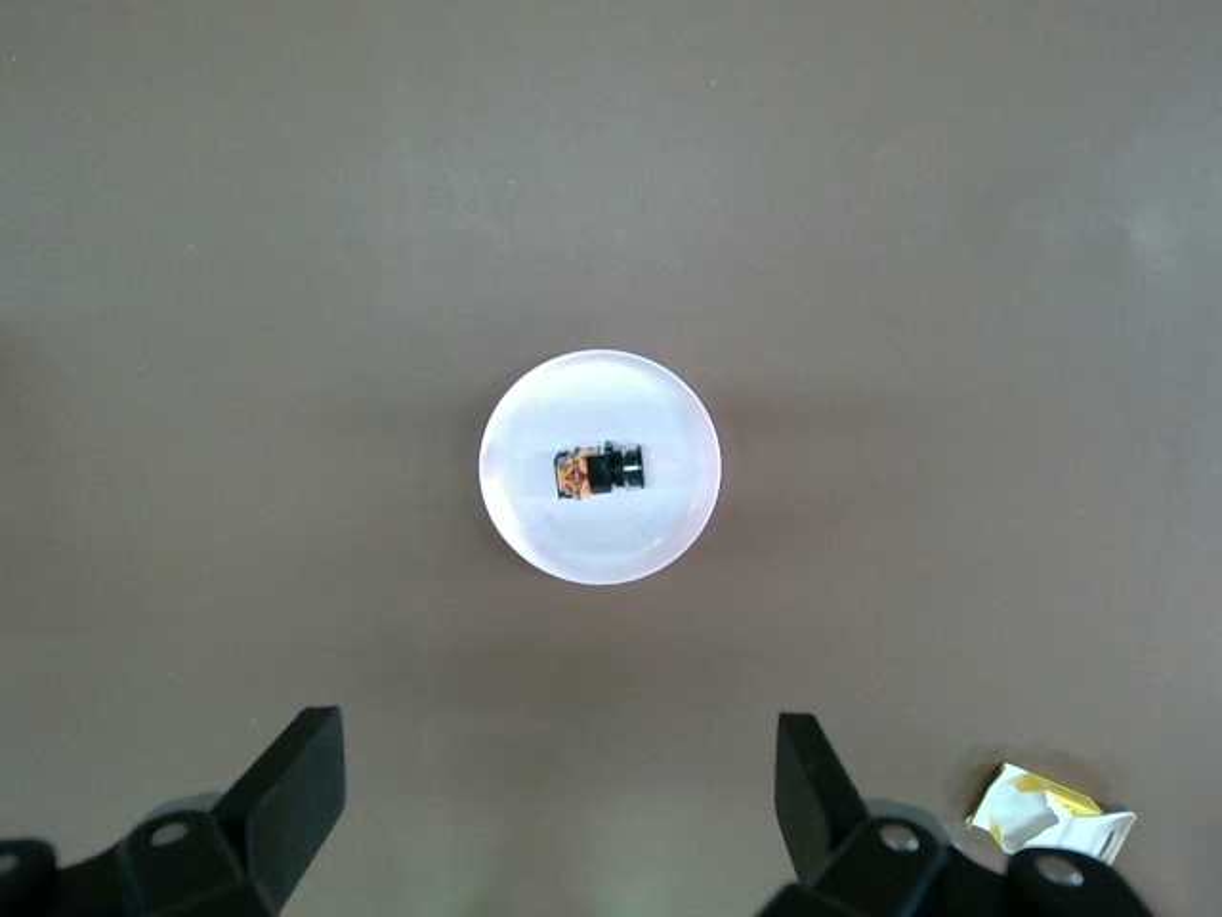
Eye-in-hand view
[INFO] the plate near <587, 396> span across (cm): 18.5
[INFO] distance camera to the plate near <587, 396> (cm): 56.9
